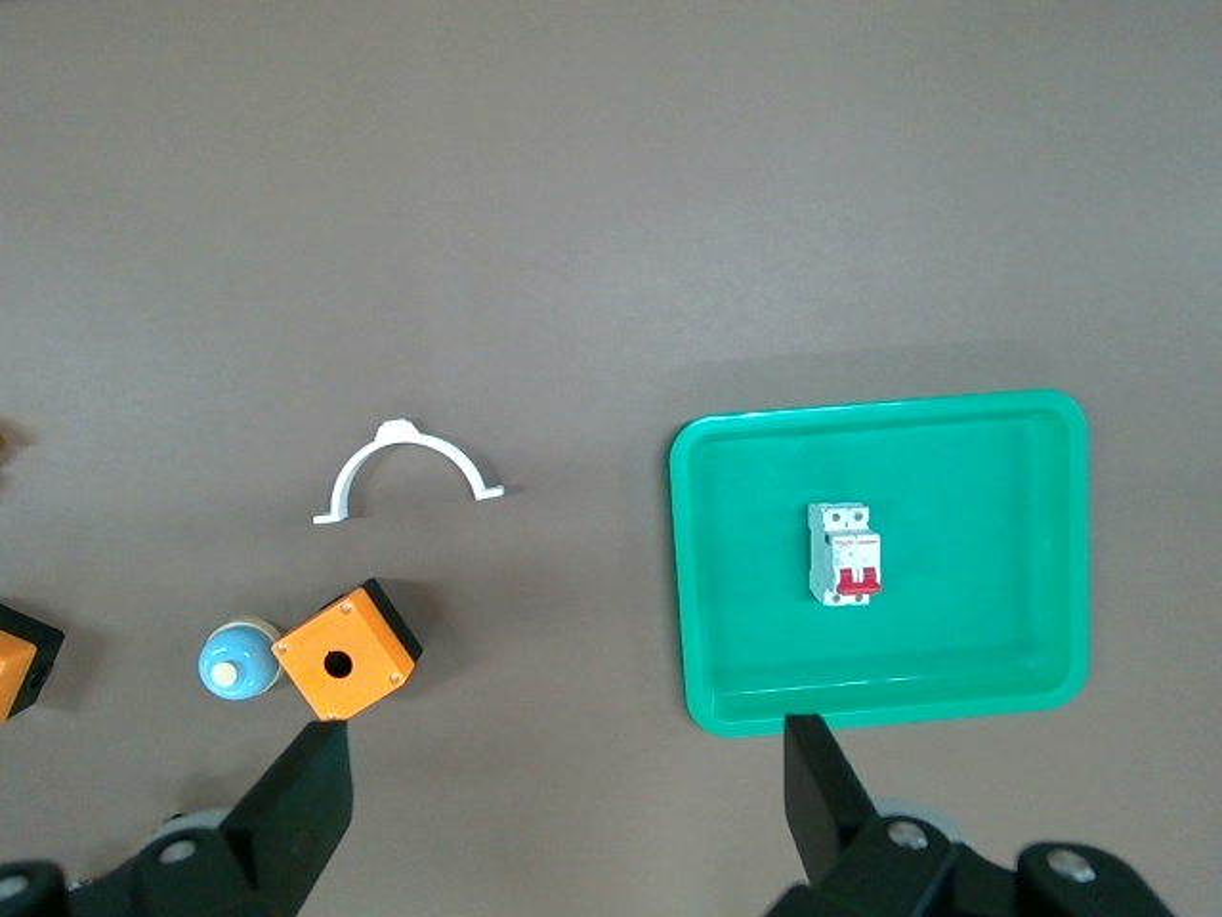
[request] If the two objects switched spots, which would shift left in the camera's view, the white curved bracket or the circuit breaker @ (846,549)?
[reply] the circuit breaker
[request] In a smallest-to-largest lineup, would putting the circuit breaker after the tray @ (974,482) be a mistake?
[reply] yes
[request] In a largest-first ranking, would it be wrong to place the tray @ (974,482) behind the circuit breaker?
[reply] yes
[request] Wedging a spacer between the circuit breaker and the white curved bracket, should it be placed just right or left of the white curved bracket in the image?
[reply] right
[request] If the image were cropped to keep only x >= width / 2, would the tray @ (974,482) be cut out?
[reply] no
